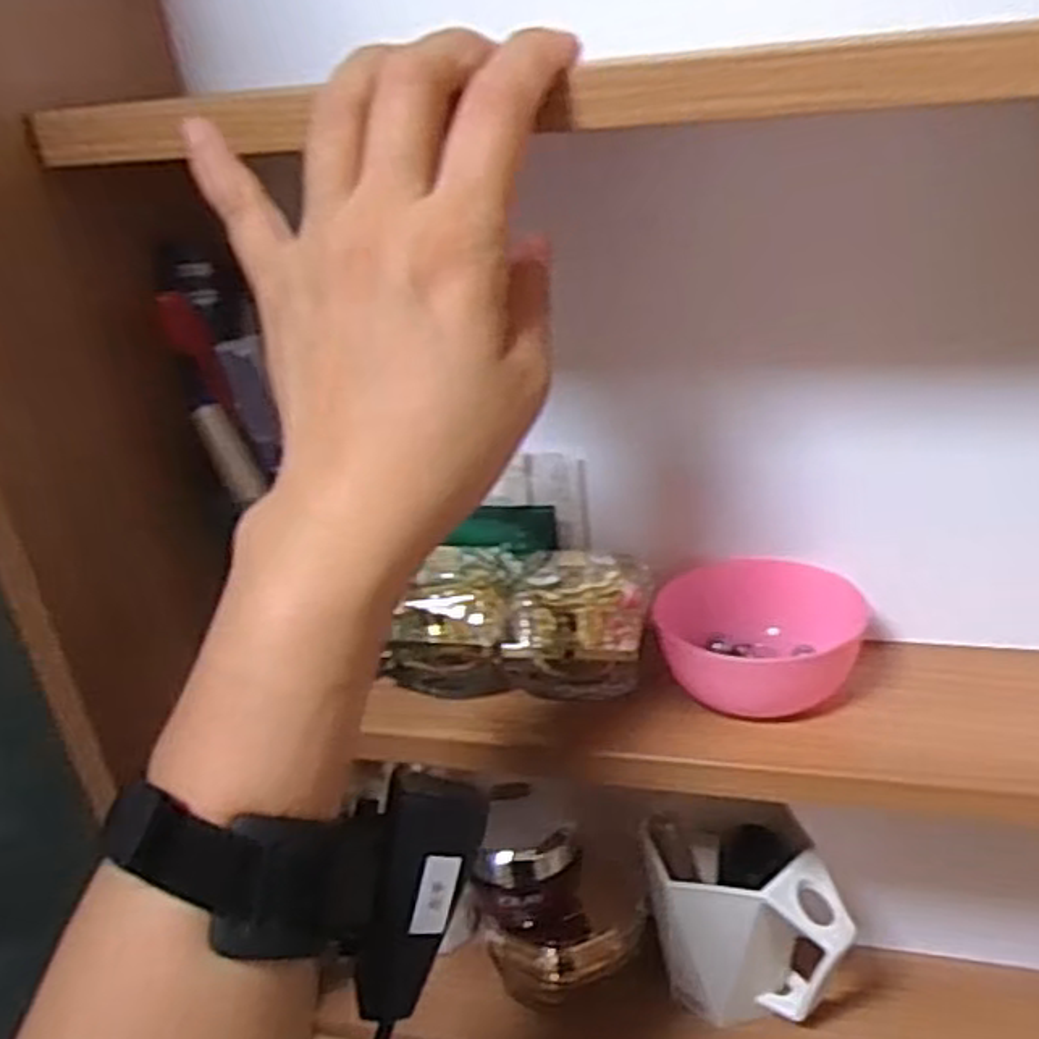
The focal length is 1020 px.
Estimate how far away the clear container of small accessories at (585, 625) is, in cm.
44.7
